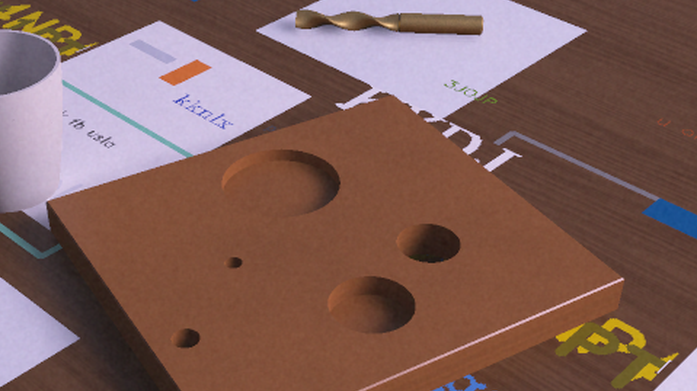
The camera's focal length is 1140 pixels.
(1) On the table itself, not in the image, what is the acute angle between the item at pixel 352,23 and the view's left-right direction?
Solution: about 2°
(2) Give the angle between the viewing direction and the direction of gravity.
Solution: about 55°
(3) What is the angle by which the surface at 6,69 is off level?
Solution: about 84°
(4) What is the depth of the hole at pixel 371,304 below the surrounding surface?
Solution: about 7 mm
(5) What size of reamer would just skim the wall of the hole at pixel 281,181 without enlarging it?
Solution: about 40 mm
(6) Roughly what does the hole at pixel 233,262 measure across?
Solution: about 6 mm
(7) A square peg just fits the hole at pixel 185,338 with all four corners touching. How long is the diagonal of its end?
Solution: about 8 mm
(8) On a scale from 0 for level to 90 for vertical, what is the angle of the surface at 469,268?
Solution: about 0°
